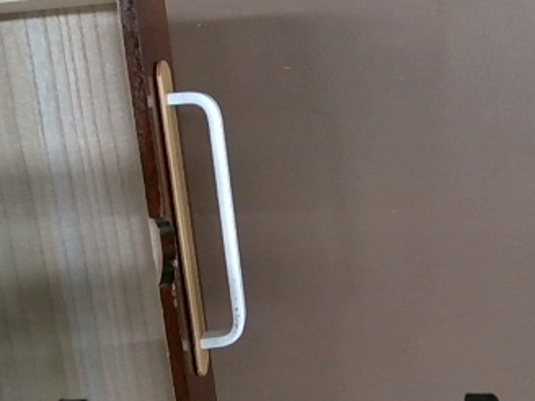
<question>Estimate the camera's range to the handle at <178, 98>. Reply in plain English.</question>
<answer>38.8 cm or so.</answer>
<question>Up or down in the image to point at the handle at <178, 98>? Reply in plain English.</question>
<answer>In the picture, up.</answer>
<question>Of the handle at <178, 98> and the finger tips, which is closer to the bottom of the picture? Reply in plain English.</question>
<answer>The finger tips are closer to the bottom edge than the handle at <178, 98>.</answer>
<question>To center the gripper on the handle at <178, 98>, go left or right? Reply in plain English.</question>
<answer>Pretty sure it's left.</answer>
